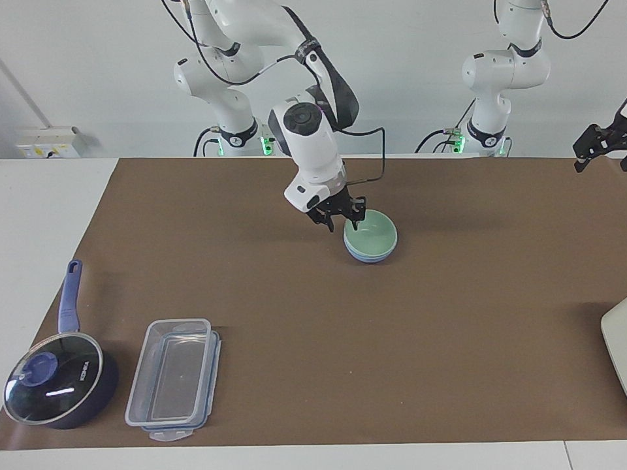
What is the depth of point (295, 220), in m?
1.104
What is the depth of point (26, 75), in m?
1.629
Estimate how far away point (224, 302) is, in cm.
95.8
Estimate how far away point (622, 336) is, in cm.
84.9
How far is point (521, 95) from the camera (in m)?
1.831
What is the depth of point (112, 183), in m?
1.171
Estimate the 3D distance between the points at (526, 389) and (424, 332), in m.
0.241
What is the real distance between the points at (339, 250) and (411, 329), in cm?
27.6
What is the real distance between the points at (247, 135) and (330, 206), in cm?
58.7
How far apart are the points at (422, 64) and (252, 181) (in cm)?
94.0
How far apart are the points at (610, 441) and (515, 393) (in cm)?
19.2
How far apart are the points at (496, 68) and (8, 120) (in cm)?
208.9
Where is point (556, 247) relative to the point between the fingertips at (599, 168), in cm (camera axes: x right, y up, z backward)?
6.4, -15.8, -30.4
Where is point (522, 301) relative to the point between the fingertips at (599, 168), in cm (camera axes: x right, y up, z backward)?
-6.5, -28.6, -20.7
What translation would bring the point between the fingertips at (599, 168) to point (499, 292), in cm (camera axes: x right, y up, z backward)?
-11.5, -26.7, -22.5
